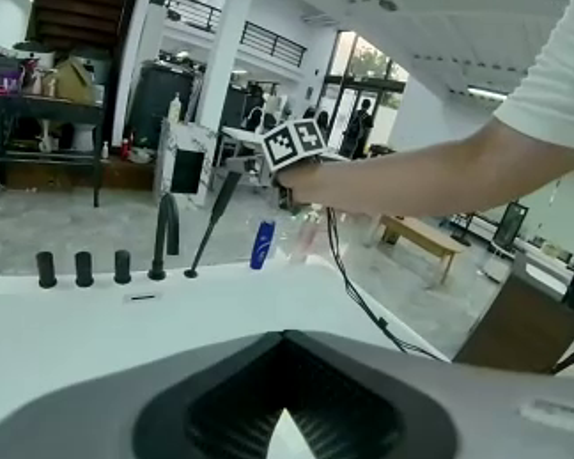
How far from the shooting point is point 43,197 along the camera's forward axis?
6.055 ft

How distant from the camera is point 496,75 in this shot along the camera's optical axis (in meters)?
3.292

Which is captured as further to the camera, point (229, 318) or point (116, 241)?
point (116, 241)

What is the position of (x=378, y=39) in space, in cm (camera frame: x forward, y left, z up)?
(350.2, -146.7, 293.4)

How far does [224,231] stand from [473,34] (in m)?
3.910

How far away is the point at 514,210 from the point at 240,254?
523.9cm

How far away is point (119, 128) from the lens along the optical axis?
2.426 m

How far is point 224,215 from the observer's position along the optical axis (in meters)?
2.738

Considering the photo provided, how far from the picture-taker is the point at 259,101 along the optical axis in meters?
3.443

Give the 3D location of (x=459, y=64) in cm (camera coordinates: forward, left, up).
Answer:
(358.4, -293.7, 269.0)

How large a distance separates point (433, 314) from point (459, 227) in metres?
3.872

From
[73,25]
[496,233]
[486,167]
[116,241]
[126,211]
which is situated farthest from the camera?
[496,233]

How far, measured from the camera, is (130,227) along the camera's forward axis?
1.958m

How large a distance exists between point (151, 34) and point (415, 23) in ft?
11.995

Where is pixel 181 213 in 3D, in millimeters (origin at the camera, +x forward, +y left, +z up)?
(2474, 1019, 146)

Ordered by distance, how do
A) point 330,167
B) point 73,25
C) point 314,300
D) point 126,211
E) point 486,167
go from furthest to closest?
point 73,25, point 126,211, point 314,300, point 330,167, point 486,167

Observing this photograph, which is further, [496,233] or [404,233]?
[496,233]

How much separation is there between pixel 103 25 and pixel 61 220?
313.6cm

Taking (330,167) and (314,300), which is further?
(314,300)

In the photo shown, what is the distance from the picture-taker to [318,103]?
20.154 ft

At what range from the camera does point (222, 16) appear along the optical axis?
228.0 centimetres

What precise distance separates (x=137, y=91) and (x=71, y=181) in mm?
1229

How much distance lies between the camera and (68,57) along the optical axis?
2.234 meters
